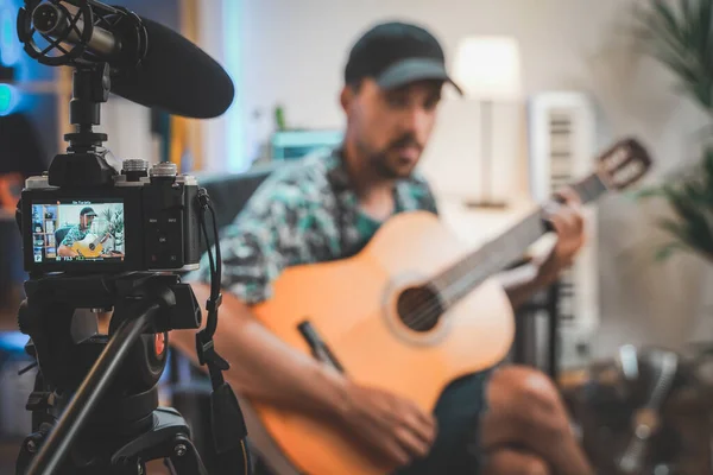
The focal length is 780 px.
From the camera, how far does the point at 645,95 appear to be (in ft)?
10.7

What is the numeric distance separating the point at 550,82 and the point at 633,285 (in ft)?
3.08

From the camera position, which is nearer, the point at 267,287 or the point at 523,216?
the point at 267,287

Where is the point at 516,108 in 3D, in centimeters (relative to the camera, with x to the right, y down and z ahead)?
(65, -53, 319)

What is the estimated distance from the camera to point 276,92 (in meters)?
3.26

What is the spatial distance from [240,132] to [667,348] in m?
2.05

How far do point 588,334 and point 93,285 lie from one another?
8.41ft

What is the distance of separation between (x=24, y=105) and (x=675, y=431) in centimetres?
281

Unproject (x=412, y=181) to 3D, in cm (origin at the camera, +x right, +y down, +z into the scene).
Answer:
(14, -14, 189)

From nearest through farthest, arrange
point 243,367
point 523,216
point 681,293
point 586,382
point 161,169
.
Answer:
point 161,169, point 243,367, point 523,216, point 586,382, point 681,293

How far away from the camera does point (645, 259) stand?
3328 mm

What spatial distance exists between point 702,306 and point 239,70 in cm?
222

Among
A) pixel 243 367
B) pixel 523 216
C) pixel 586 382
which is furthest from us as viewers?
pixel 586 382

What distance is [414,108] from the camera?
1846mm

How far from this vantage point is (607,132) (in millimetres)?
3238

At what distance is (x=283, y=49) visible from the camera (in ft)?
10.6

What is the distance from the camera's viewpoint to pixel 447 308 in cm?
181

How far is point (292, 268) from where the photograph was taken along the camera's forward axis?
168 centimetres

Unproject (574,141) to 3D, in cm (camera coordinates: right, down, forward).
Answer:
(85, -37, 304)

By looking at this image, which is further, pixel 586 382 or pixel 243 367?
pixel 586 382

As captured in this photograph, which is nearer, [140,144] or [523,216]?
[523,216]

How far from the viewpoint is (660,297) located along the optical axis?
11.0ft

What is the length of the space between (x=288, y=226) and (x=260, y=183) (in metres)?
0.19
